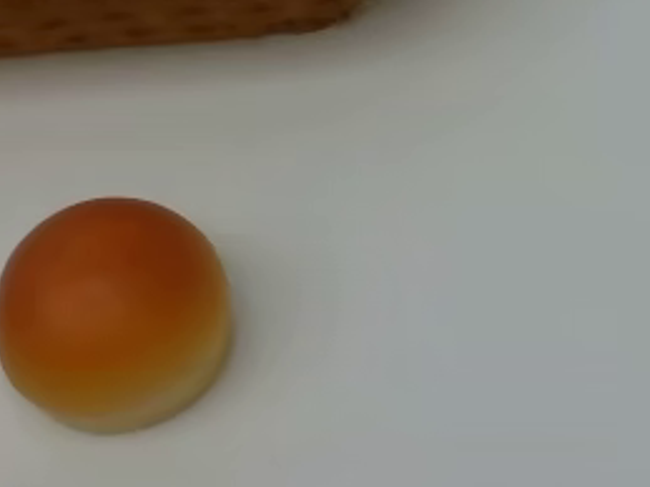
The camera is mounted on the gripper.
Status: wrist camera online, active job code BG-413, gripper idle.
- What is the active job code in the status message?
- BG-413
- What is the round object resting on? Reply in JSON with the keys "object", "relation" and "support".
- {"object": "round object", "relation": "on", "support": "plain pale surface"}
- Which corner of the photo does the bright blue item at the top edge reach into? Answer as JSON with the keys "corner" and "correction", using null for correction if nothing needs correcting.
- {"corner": "top left", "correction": "The item at the top edge is brown, not bright blue."}
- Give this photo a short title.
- Round object on a pale surface
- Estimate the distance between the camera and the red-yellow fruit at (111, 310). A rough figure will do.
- 41 cm
